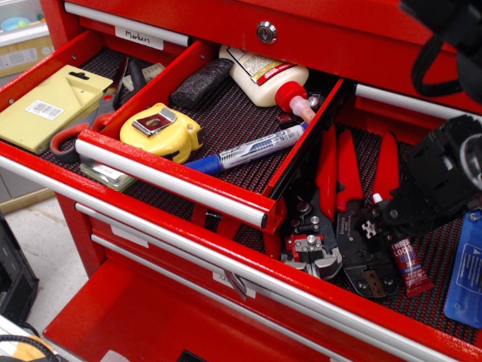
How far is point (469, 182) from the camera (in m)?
0.263
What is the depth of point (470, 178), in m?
0.262
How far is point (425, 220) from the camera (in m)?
0.364
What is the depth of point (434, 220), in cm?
35.6
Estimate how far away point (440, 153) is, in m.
0.283
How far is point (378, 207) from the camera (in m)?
0.309
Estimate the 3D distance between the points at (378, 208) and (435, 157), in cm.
5.0
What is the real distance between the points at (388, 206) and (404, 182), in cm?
2.4
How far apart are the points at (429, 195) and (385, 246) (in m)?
0.046
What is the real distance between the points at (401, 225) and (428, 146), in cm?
5.5
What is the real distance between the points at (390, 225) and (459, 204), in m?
0.044
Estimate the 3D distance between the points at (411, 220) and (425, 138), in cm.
5.3
